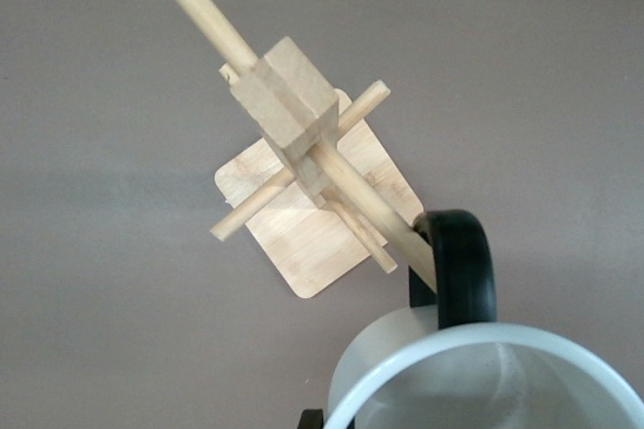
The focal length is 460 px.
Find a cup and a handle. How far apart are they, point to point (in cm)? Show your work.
Cup: pixel (507, 407), depth ≈ 17.5 cm
Handle: pixel (454, 233), depth ≈ 12.5 cm
Gap across the image ≈ 6.9 cm
Depth gap = 17.5 - 12.5 = 5.0 cm
Straight-line distance = √(gap across the image² + depth gap²) = √(6.9² + 5.0²) = 8.5 cm
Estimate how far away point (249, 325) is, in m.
0.49
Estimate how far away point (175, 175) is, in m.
0.47
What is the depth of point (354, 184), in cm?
17.4
